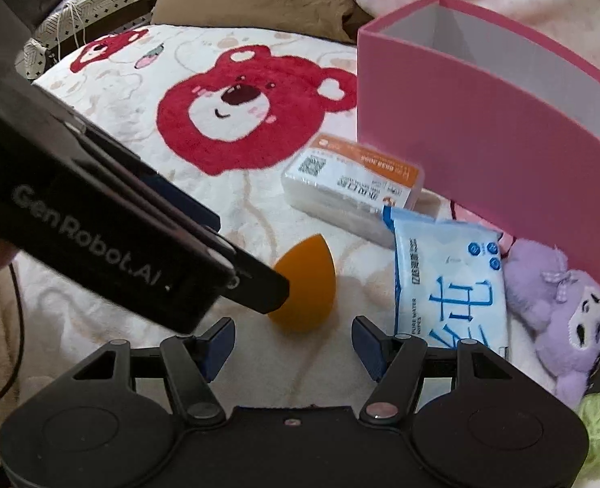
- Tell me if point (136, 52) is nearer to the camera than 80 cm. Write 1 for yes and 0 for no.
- 1
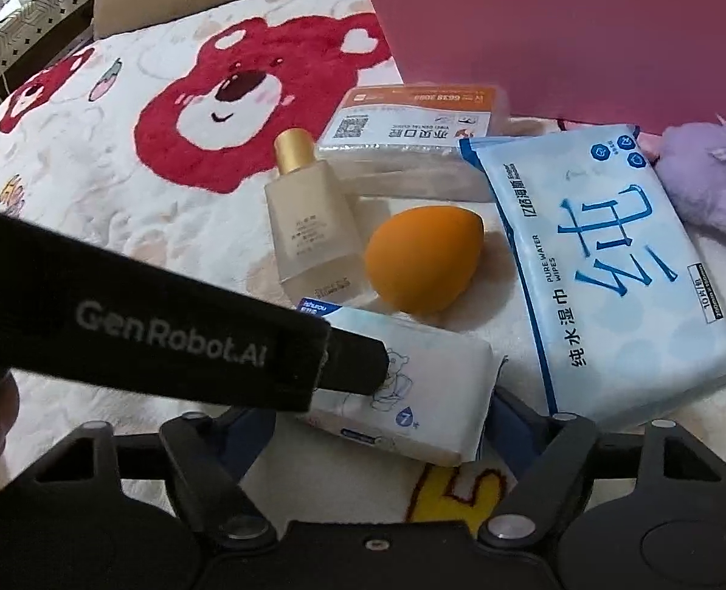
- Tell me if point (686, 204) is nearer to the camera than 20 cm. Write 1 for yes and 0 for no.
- 1
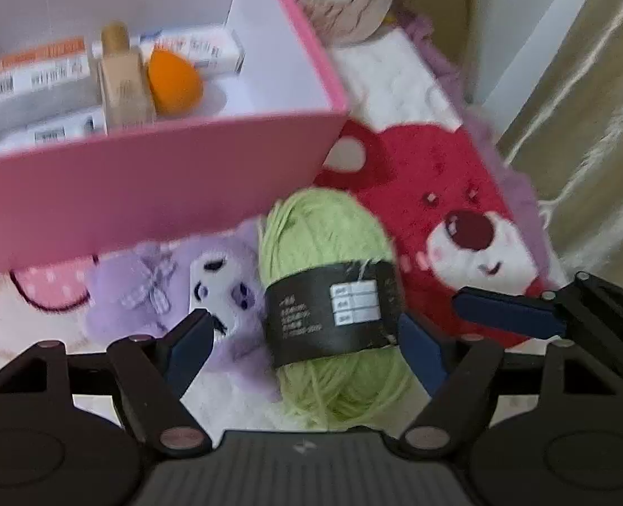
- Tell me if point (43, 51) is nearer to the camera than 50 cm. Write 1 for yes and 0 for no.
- 1
